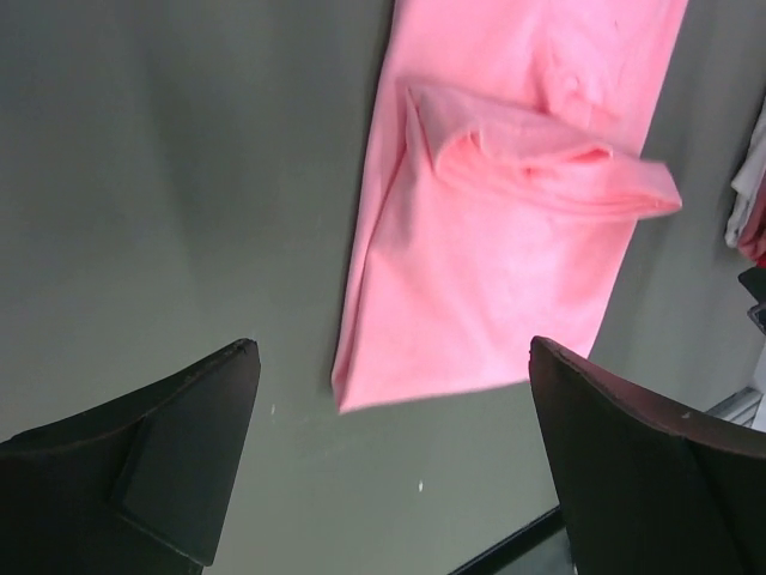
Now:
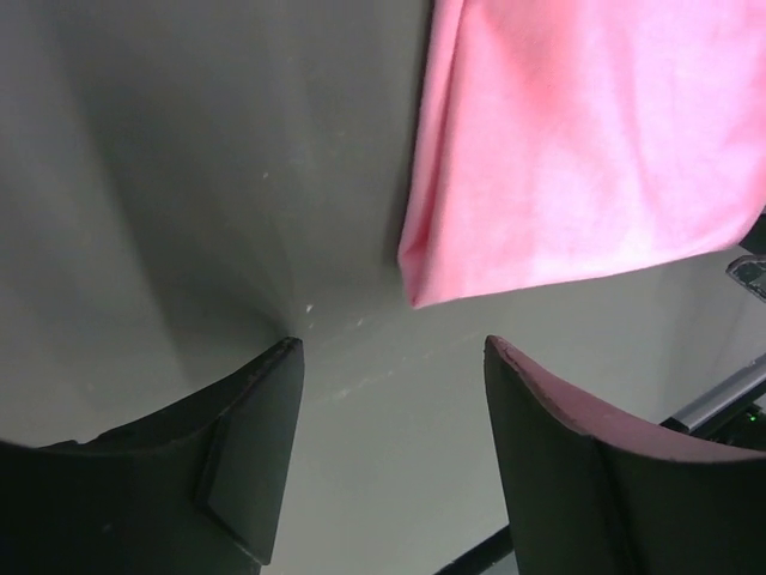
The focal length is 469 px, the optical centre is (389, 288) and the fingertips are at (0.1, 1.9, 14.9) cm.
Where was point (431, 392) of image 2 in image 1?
[357, 470]
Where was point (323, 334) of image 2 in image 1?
[280, 427]
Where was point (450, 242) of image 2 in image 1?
[363, 370]
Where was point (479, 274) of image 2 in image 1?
[383, 390]
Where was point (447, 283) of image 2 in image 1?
[362, 393]
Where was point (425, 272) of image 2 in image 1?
[347, 387]
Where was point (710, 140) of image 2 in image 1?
[545, 301]
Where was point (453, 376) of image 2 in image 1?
[373, 459]
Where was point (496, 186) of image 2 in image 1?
[391, 339]
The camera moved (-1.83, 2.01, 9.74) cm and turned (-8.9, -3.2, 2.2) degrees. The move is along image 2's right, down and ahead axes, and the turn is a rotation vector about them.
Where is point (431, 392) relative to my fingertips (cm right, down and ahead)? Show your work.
In image 1: (357, 470)
Lens distortion: small
With the camera's turn undone = (357, 470) rotated by (8.9, 3.2, -2.2) degrees = (389, 391)
Shift in x = 389 - 431 = -42 px
Pixels from centre = 389 - 389 = 0 px
Depth = (focal length × move right - pixels from centre × move ahead) / shift = (469 × (-1.83) - 0 × 9.74) / (-42) = (-858.27 - 0) / (-42) = -858.27 / (-42) = 20.4 cm
Right of the camera = (x - centre x) × depth / focal length = (431 - 389) × 20.4 / 469 = 1.8 cm
Down from the camera = (y - centre y) × depth / focal length = (392 - 288) × 20.4 / 469 = 4.5 cm
From the fingertips = (right, down, depth) - fingertips = (1.8, 4.5, 20.4) - (0.1, 1.9, 14.9) = (1.7, 2.6, 5.5) cm
Is that point where the fingertips would close? no
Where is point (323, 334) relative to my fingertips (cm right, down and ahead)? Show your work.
In image 1: (280, 427)
Lens distortion: small
With the camera's turn undone = (280, 427) rotated by (8.9, 3.2, -2.2) degrees = (314, 353)
Shift in y = 353 - 334 = 19 px
Pixels from centre = 353 - 288 = 65 px
Depth = (focal length × move down - pixels from centre × move ahead) / shift = (469 × 2.01 - 65 × 9.74) / 19 = (942.69 - 633.1) / 19 = 309.59 / 19 = 16.3 cm
Right of the camera = (x - centre x) × depth / focal length = (323 - 389) × 16.3 / 469 = -2.3 cm
Down from the camera = (y - centre y) × depth / focal length = (334 - 288) × 16.3 / 469 = 1.6 cm
From the fingertips = (right, down, depth) - fingertips = (-2.3, 1.6, 16.3) - (0.1, 1.9, 14.9) = (-2.4, -0.3, 1.4) cm
Is that point where the fingertips would close? maybe
